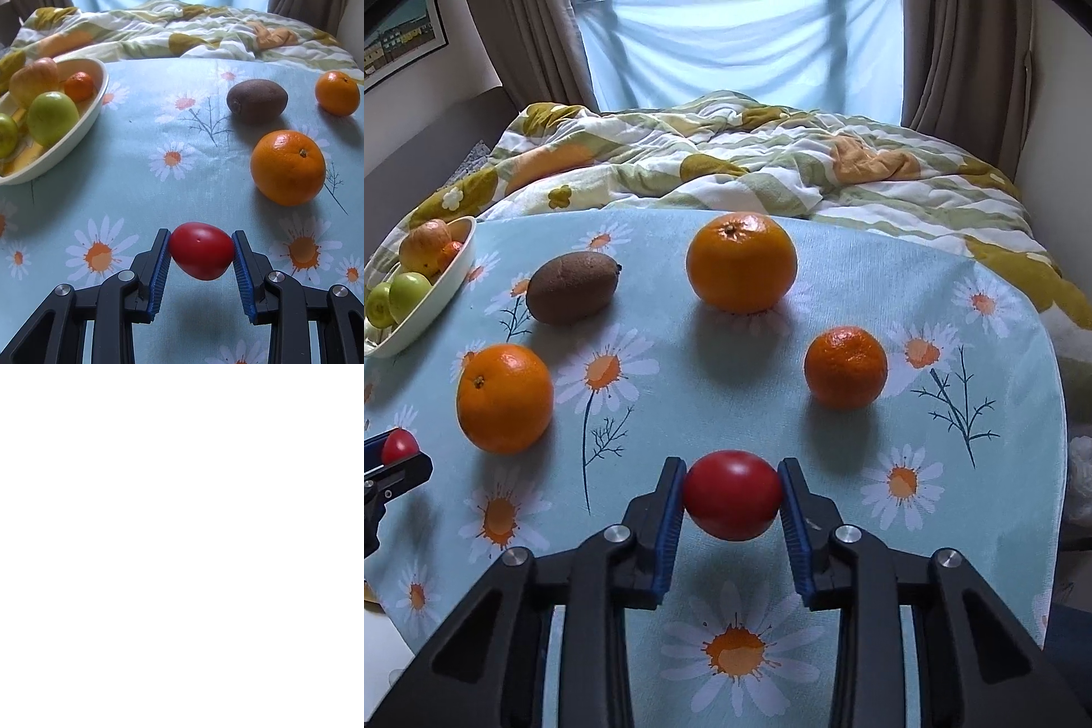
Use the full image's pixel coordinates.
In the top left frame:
Q1. How far back from the lens is the yellowish-red apple near (34, 81) in inches? Format: JSON
A1. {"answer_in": 6.9}

Q2. In the real world, how wide is the red tomato near (201, 254) in inches? Format: JSON
A2. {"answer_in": 1.3}

Q3. What's the z-distance of the red tomato near (201, 254) from the camera in inches? Format: JSON
A3. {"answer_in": 3.9}

Q4. When you look at this photo, can you tell me which of the two, the brown kiwi near (256, 100) or the large orange near (287, 167), is positioned farther away from the camera that took it? Format: JSON
A4. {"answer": "brown kiwi"}

